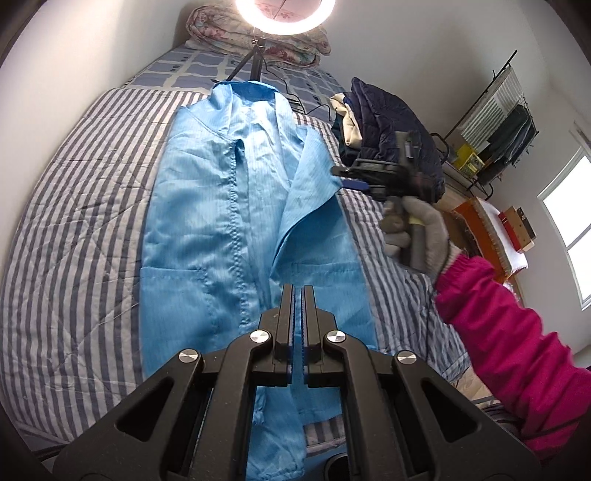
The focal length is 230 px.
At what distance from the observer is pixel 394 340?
1.042 ft

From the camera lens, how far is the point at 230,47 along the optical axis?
0.804 meters

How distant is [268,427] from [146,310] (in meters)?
0.182

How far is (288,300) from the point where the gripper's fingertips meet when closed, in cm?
3.0

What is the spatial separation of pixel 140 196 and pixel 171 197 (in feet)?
0.174

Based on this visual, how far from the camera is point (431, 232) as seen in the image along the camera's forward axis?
216mm

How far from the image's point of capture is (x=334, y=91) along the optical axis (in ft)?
3.460

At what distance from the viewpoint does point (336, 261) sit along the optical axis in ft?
1.135

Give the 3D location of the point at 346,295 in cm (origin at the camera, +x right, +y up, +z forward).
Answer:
(7.2, -9.0, 31.8)

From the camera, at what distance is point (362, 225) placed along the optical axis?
0.438 metres

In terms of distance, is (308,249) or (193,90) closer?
(308,249)

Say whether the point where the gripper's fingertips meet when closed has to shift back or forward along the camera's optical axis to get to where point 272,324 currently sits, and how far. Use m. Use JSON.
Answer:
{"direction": "back", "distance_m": 0.046}

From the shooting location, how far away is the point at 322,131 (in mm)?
610

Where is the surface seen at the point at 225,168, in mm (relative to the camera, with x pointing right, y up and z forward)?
(-119, 109, 353)

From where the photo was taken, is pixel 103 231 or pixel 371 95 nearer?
pixel 103 231

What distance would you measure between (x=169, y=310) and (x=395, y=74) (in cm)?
202.7

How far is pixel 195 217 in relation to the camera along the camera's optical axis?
28.7 cm

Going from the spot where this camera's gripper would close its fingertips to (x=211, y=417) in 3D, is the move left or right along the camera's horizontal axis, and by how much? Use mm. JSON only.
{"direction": "left", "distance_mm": 21}

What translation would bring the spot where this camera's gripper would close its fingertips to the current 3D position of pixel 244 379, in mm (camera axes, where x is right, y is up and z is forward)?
(-15, -7, -76)

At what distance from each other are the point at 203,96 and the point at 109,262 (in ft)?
1.572

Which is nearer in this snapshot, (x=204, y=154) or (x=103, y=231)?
(x=103, y=231)

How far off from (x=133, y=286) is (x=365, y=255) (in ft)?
1.191

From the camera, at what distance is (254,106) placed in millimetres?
479

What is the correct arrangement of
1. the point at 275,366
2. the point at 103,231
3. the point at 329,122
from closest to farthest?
the point at 275,366 < the point at 103,231 < the point at 329,122

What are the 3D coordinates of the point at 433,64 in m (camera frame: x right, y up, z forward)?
(1.156, 1.433, 1.250)

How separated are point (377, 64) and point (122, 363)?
200.0cm

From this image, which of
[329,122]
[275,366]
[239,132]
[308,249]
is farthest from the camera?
[329,122]
